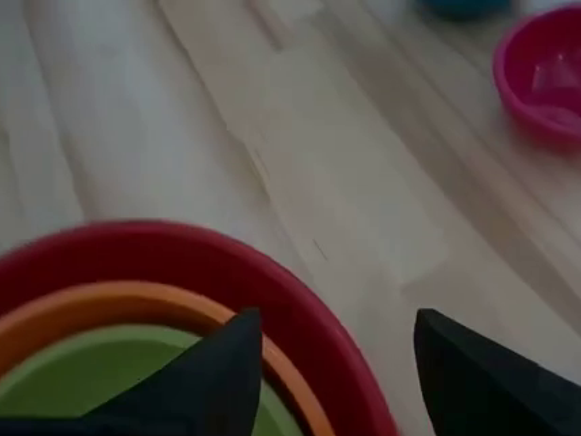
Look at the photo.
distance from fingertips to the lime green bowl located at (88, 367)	167 millimetres
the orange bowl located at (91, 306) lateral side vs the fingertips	left
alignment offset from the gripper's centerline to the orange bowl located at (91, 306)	112 millimetres left and 49 millimetres down
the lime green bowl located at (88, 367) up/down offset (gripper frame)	80 millimetres down
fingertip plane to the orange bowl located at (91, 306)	98 millimetres
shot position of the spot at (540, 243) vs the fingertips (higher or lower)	higher
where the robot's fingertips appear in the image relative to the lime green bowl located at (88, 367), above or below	above
